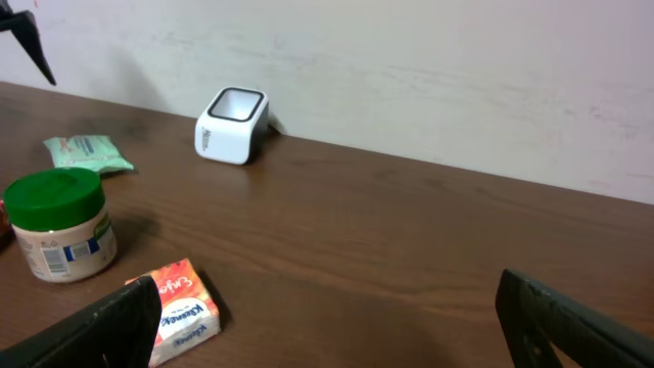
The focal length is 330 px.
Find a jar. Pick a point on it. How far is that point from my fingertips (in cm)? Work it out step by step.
Where the fingertips would meet: at (323, 304), depth ~ 9.5 cm
Jar: at (59, 221), depth ~ 25.4 cm
Ahead = object depth - fingertip depth = 25.4 - 9.5 = 15.9 cm
Right of the fingertips ~ -20.4 cm
Down from the fingertips ~ -0.5 cm
Total distance = sqrt(ahead**2 + right**2 + down**2) = sqrt(15.9**2 + (-20.4)**2 + (-0.5)**2) = 25.9 cm
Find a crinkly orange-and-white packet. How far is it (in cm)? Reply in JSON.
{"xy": [189, 325], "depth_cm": 23.6}
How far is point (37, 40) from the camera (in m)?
0.354
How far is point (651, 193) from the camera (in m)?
0.555
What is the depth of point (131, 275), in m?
0.304
